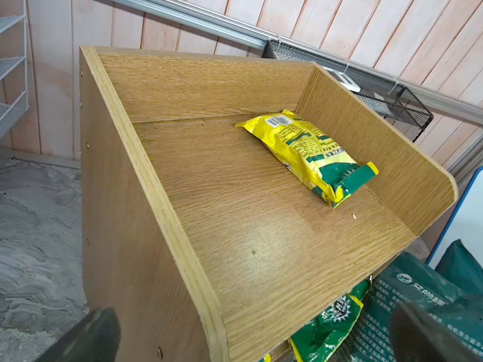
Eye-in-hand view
fingertip plane to the yellow-and-green fertilizer bag seen at column 303, row 148 = 233mm.
the yellow-and-green fertilizer bag seen at column 303, row 148 side-to-side offset = 55mm to the right.
